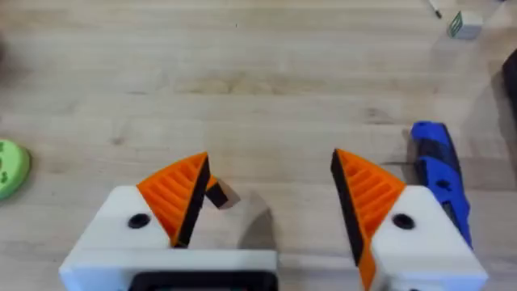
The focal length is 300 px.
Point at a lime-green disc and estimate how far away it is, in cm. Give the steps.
Pixel: (14, 160)
Opposite edges: (14, 143), (14, 191)
Apparent span = 191 - 143 = 48 px
True span ~ 6.9 cm
Depth = focal length * true span / apparent span = 300 * 6.9 / 48 = 43.1 cm
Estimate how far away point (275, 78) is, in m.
0.470
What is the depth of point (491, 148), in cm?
40.5
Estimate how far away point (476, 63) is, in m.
0.462
